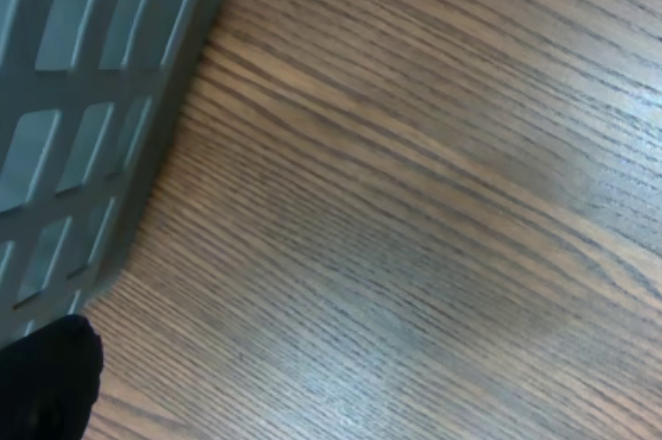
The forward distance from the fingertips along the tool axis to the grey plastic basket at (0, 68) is 3.5 cm.
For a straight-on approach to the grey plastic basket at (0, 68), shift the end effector 7.8 cm to the left and 4.0 cm up.
